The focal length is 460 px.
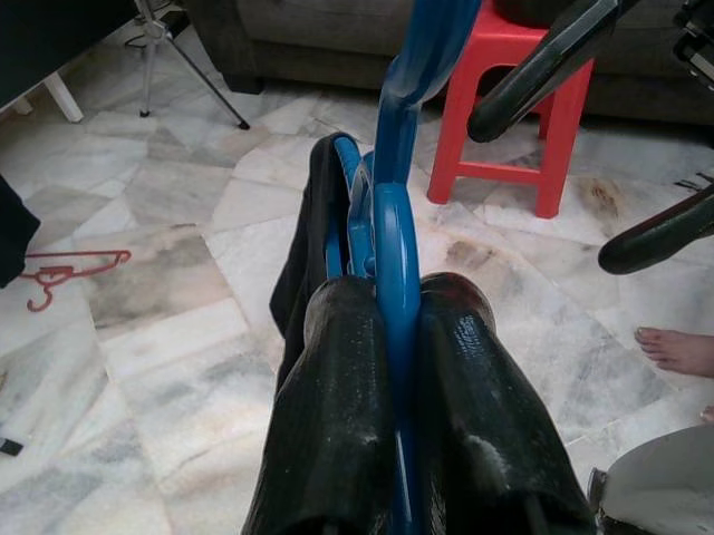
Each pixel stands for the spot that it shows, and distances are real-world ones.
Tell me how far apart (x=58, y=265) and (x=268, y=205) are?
0.516 m

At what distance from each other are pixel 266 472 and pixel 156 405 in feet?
2.990

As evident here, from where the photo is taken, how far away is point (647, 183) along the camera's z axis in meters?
1.183

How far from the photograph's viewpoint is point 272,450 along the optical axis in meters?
0.061

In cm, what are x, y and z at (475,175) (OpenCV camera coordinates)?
(28.3, -23.3, 110.1)

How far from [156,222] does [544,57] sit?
114.6 cm

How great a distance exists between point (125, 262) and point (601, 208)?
1.181 metres

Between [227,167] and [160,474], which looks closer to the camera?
[160,474]

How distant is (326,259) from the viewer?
0.174 m

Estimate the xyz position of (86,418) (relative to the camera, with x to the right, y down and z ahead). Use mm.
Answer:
(-517, 279, 843)

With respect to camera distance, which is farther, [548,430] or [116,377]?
[116,377]

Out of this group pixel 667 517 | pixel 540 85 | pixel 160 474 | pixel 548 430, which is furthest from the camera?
pixel 160 474

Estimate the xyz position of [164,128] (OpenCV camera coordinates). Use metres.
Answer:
(-0.609, -0.441, 1.384)

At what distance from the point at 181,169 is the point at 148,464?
799 mm

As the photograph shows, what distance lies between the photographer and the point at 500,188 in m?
1.200

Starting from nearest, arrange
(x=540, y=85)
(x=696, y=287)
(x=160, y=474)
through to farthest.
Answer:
(x=540, y=85) < (x=160, y=474) < (x=696, y=287)

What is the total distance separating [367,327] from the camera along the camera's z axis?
74mm

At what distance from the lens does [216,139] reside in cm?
134.6

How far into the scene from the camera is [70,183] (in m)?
1.243

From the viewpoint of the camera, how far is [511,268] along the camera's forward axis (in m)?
1.031

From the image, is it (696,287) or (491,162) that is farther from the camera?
(491,162)

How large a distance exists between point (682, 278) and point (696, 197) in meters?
1.014

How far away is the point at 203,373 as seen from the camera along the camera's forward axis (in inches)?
35.15
